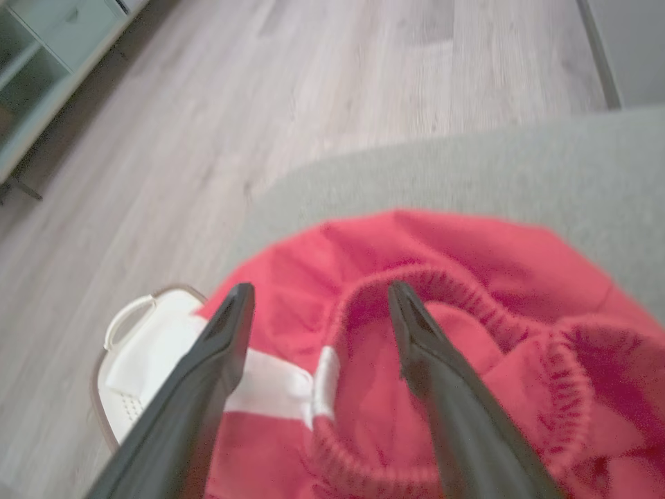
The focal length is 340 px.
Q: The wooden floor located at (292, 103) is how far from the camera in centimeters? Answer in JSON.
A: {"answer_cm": 104.5}
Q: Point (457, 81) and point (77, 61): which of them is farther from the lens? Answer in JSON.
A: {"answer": "point (77, 61)"}
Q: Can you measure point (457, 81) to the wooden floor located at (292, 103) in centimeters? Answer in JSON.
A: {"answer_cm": 47.3}
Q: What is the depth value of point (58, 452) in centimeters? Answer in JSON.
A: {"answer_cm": 68.8}
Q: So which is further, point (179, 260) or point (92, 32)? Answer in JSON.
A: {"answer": "point (92, 32)"}
